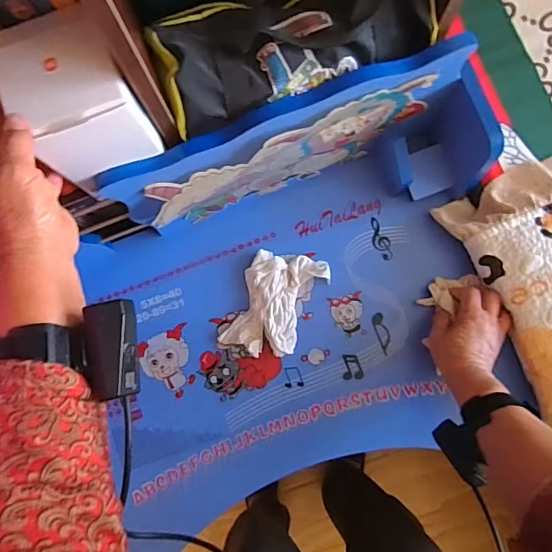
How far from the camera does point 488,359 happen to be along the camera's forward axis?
574 millimetres

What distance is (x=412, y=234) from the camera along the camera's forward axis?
2.226 feet

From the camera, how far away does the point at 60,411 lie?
308mm

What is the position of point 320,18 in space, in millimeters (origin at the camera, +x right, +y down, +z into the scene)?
(40, -239, 448)

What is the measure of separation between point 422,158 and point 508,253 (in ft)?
0.570

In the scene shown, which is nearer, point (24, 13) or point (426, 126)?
point (24, 13)

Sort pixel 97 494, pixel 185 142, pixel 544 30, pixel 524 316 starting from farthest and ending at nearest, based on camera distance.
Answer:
pixel 544 30 → pixel 524 316 → pixel 185 142 → pixel 97 494

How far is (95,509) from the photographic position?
29.3 centimetres

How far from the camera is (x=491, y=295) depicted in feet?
2.003

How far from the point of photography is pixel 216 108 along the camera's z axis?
17.83 inches

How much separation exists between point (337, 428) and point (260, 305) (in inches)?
9.35

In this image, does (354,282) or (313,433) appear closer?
(354,282)

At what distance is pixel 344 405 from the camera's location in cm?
65.3

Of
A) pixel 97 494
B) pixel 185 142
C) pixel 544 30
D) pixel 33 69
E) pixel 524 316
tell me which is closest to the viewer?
pixel 97 494

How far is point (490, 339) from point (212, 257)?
1.237ft

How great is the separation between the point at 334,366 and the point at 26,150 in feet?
1.526

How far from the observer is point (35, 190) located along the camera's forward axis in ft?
1.133

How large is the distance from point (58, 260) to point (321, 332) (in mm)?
396

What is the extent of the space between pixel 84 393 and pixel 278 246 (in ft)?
1.330

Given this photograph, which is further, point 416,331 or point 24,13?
point 416,331

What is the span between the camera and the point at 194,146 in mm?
483

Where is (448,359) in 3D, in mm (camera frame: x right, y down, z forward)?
(202, 99, 573)

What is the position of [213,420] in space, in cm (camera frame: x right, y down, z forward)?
(-8.7, 20.0, 65.4)
